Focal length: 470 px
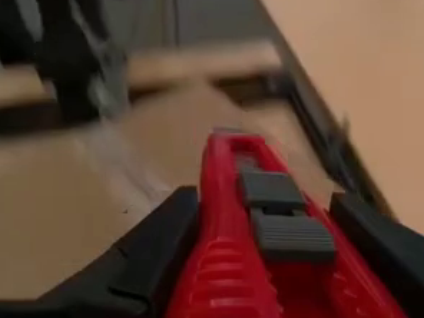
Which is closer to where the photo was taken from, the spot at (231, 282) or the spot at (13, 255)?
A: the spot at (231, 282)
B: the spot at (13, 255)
A: the spot at (231, 282)
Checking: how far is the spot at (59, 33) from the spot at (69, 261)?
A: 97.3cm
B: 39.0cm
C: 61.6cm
B: 39.0cm
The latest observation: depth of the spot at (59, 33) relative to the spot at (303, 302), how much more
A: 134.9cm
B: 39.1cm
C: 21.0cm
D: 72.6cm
C: 21.0cm
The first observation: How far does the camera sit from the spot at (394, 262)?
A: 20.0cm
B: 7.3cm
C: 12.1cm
B: 7.3cm
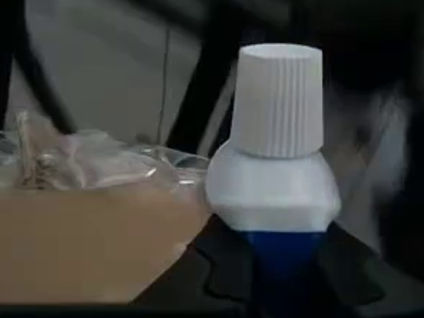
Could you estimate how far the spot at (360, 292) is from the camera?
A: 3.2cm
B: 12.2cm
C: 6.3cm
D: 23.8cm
C: 6.3cm
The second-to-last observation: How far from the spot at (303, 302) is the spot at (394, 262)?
1.7cm
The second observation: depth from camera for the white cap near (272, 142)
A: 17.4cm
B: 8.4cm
B: 8.4cm
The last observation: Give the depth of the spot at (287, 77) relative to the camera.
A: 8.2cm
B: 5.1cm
A: 8.2cm
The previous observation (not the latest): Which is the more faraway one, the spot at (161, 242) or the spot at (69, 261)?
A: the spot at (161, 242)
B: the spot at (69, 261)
B: the spot at (69, 261)
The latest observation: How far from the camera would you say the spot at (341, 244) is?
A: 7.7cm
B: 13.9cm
A: 7.7cm
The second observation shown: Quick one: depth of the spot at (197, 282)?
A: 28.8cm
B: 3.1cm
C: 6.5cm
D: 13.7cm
C: 6.5cm
